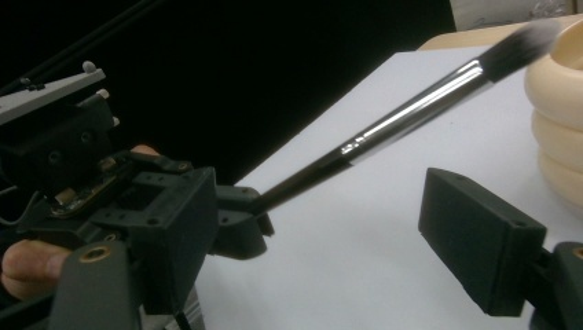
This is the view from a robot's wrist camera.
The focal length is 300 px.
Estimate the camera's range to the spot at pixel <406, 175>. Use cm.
Around 30.3 cm.
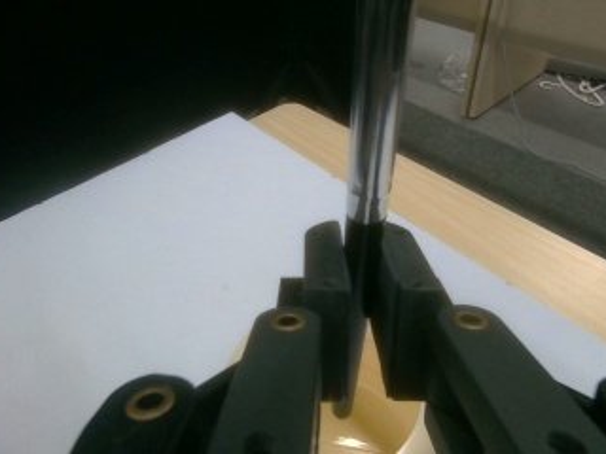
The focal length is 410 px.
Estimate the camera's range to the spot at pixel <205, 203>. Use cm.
Around 42.1 cm.
